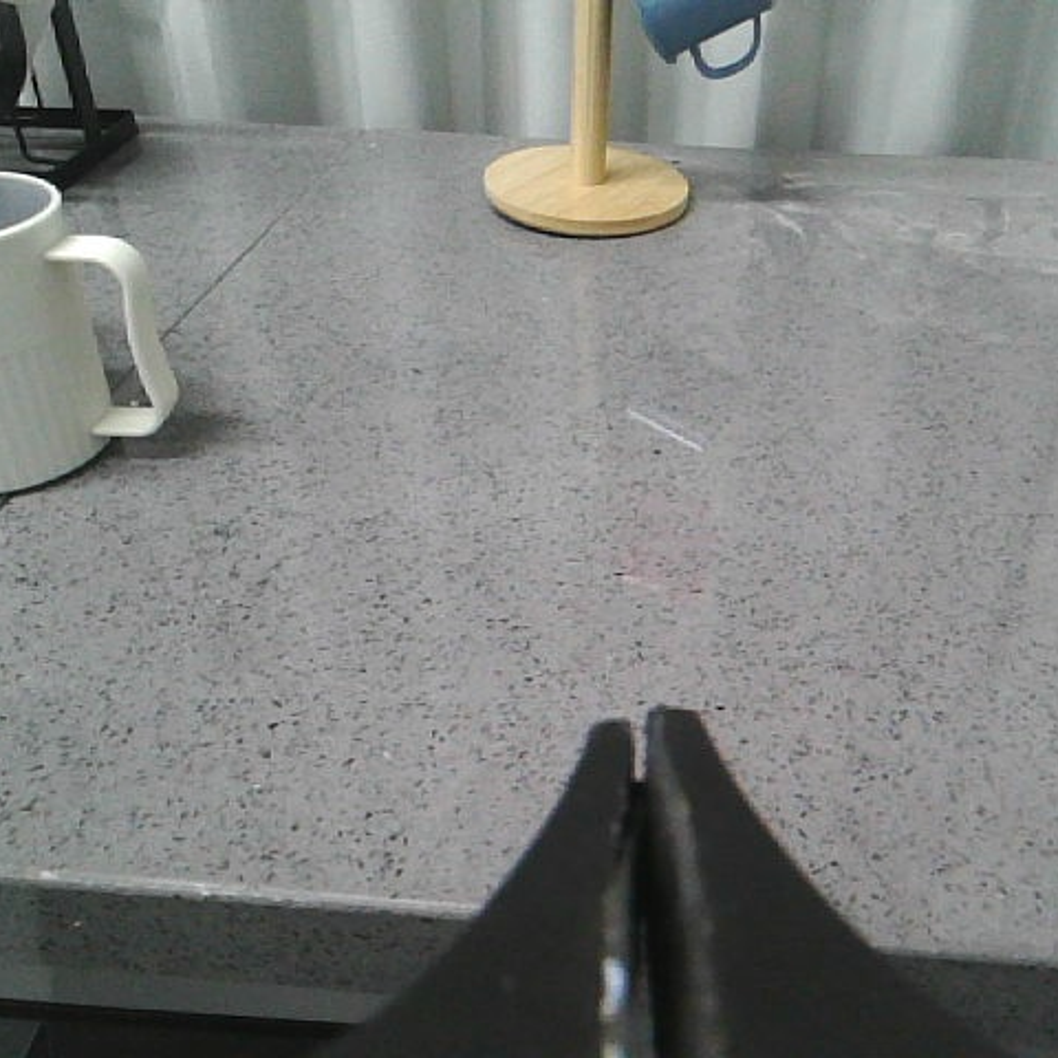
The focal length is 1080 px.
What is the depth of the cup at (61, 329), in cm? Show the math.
Actual span ≈ 10.2 cm
Edge pixels: (61, 199), (61, 479)
Apparent span = 479 − 199 = 280 px
Depth = focal length × actual span ÷ apparent span = 1080 × 10.2 ÷ 280 = 39.3 cm
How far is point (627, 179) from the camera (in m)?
0.68
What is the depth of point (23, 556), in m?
0.38
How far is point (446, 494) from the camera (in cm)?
41.3
